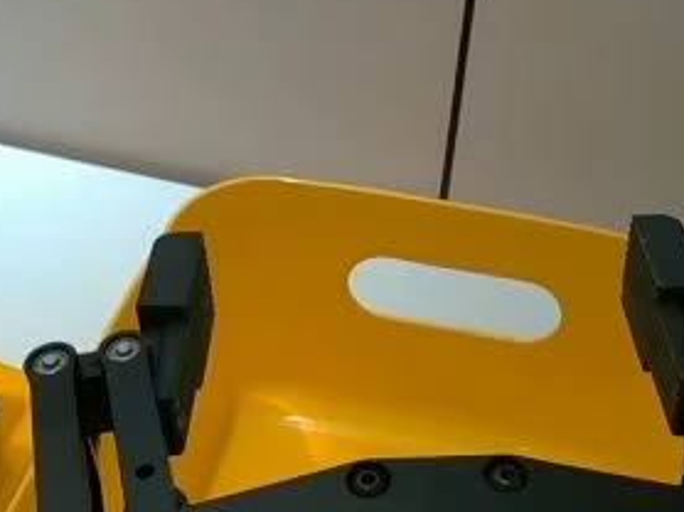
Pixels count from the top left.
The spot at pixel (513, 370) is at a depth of 37.9 cm.
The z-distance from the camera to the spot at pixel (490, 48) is 40.9 cm.
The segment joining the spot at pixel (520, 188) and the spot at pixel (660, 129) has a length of 7.4 cm.
